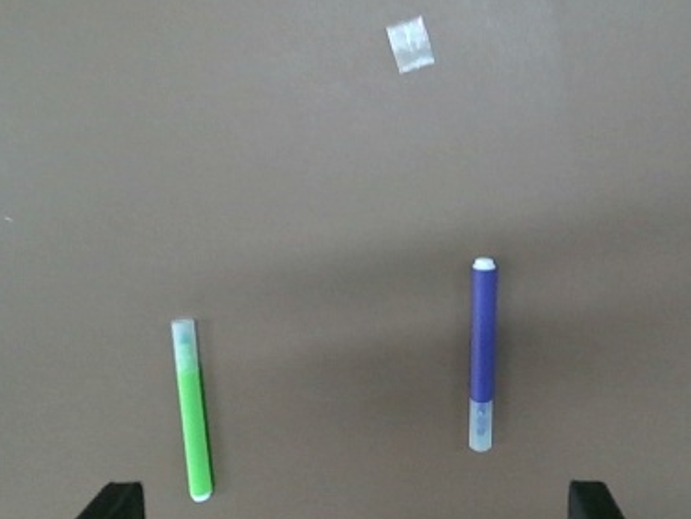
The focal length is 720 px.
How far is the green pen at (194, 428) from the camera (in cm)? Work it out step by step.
Physical size ≈ 13.6 cm
Endpoints: (182, 318), (203, 501)
Apparent size = √((203 - 182)² + (501 - 318)²) = 184 px
Distance = focal length × physical size / apparent size = 720 × 13.6 / 184 = 53.2 cm
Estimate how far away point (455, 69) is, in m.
0.459
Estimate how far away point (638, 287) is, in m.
0.472
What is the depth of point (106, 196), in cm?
49.1
